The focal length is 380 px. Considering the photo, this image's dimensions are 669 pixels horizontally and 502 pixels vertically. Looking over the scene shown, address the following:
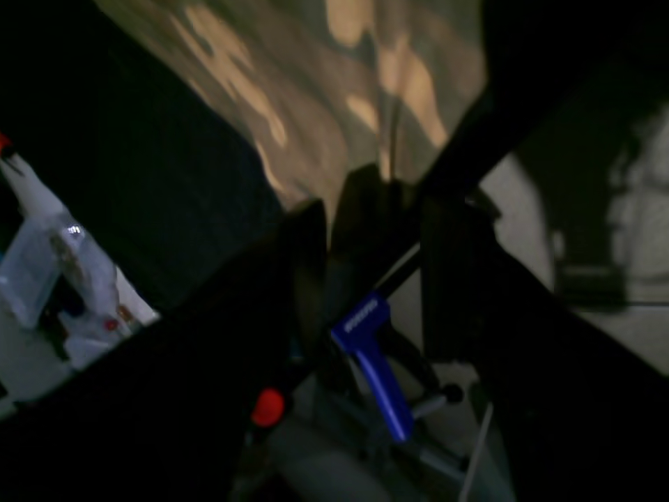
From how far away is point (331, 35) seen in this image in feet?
0.390

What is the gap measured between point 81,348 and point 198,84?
475mm

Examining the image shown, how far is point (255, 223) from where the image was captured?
0.660 ft

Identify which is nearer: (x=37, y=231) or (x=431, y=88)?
(x=431, y=88)

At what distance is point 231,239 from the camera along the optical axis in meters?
0.228

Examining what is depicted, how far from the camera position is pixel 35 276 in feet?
1.390

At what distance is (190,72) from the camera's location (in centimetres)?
17.5

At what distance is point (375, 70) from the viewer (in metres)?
0.116

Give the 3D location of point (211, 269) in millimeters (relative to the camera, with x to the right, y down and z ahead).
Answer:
(-82, 13, 270)

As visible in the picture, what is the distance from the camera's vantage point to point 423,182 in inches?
4.96

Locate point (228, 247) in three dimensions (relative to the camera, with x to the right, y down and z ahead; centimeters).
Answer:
(-6.2, -0.2, 23.6)

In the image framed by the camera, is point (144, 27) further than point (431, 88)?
Yes

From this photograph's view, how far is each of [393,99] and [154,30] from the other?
12.3 centimetres

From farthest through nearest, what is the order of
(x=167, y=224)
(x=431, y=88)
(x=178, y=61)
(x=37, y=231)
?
(x=37, y=231)
(x=167, y=224)
(x=178, y=61)
(x=431, y=88)

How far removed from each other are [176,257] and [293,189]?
171mm

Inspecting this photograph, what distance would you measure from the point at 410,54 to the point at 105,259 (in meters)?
0.414

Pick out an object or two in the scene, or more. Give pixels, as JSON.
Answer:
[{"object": "blue-handled clamp", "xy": [372, 363]}]

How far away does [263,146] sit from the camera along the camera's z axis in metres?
0.167
